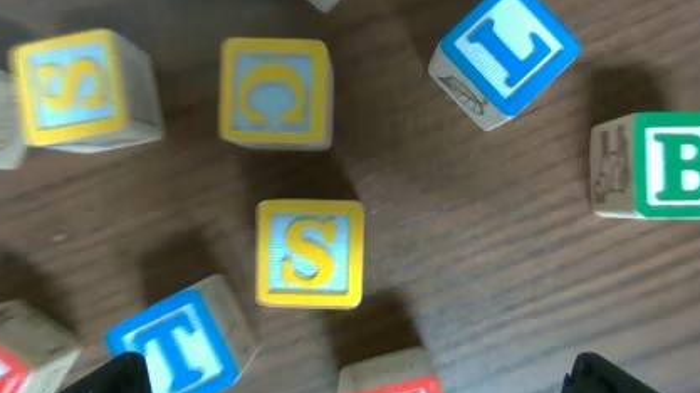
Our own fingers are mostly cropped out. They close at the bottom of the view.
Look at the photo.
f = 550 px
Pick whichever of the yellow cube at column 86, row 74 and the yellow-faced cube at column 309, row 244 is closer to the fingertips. The yellow-faced cube.
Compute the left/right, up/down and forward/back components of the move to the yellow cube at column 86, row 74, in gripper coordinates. 7.6 cm to the left, 3.4 cm up, 8.5 cm forward.
